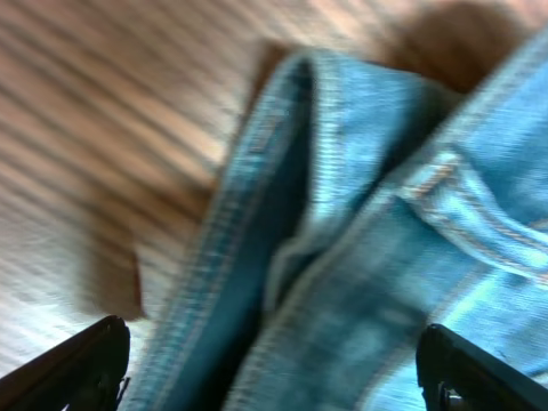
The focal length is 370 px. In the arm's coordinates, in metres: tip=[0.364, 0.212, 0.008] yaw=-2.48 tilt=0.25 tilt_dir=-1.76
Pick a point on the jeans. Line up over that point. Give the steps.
Jeans: at (424, 206)
Spot straight below the gripper: (266, 316)
Gap right in the image ≈ 0.041 m
Gap up in the image ≈ 0.033 m
Image right, in the arm's axes = (cos(yaw), sin(yaw)) = (cos(-2.48), sin(-2.48)) = (-0.789, -0.614)
Image up, in the arm's axes = (-sin(yaw), cos(yaw)) = (0.614, -0.789)
Move = gap right × image right + gap up × image up = 0.041 × (-0.789, -0.614) + 0.033 × (0.614, -0.789) = (-0.012, -0.051) m
Goal = tip + move = (0.364, 0.212) + (-0.012, -0.051) = (0.352, 0.161) m
Distance to move = √((-0.012)² + (-0.051)²) = 0.052 m
Already lined up (within 0.02 m)? 0.052 ≥ 0.02, so no
